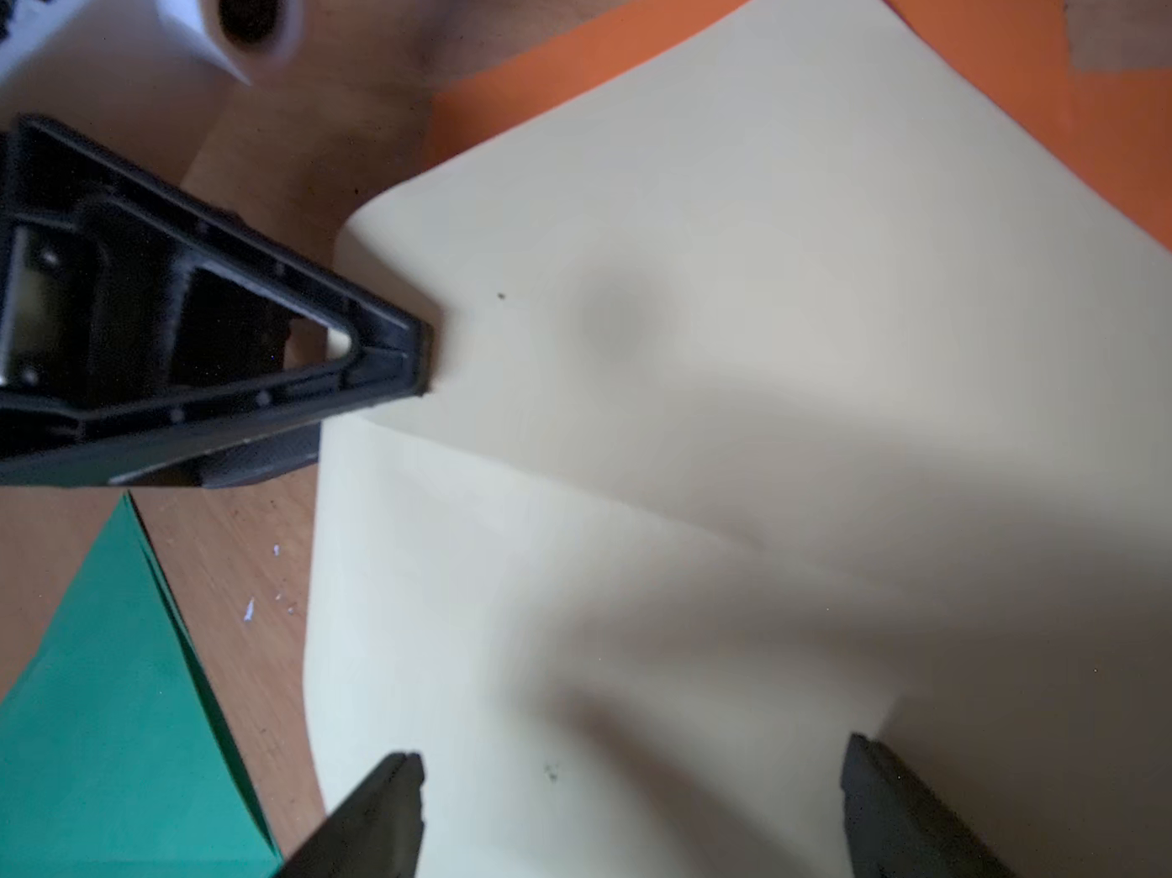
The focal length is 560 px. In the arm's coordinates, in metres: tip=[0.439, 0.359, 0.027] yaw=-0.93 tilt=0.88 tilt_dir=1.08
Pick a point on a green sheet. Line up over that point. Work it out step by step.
Green sheet: at (92, 743)
Going straight down, the gripper lands at: (669, 760)
Error right in the picture: about -0.237 m
Error up in the picture: about -0.014 m, after correcting for the viewing angle (in raw pixels, the point is above the landing spot)
Picture right, in the arm's axes = (cos(yaw), sin(yaw)) = (cos(-0.93), sin(-0.93)) = (0.598, -0.802)
Picture up, in the arm's axes = (-sin(yaw), cos(yaw)) = (0.802, 0.598)
Move = error right * picture right + error up * picture up = -0.237 * (0.598, -0.802) + (-0.014) * (0.802, 0.598) = (-0.153, 0.182) m
Goal = tip + move = (0.439, 0.359) + (-0.153, 0.182) = (0.286, 0.541) m
Length of the move = sqrt((-0.153)^2 + 0.182^2) = 0.238 m
Lined up to begin with (within 0.02 m)? 0.238 >= 0.02, so no
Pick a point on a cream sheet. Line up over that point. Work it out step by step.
Cream sheet: at (764, 395)
Going straight down, the gripper lands at: (669, 760)
Error right in the picture: about 0.024 m
Error up in the picture: about 0.067 m
Picture right, in the arm's axes = (cos(yaw), sin(yaw)) = (cos(-0.93), sin(-0.93)) = (0.598, -0.802)
Picture up, in the arm's axes = (-sin(yaw), cos(yaw)) = (0.802, 0.598)
Move = error right * picture right + error up * picture up = 0.024 * (0.598, -0.802) + 0.067 * (0.802, 0.598) = (0.068, 0.021) m
Goal = tip + move = (0.439, 0.359) + (0.068, 0.021) = (0.507, 0.380) m
Length of the move = sqrt(0.068^2 + 0.021^2) = 0.071 m
Lined up to begin with (within 0.02 m)? 0.071 >= 0.02, so no
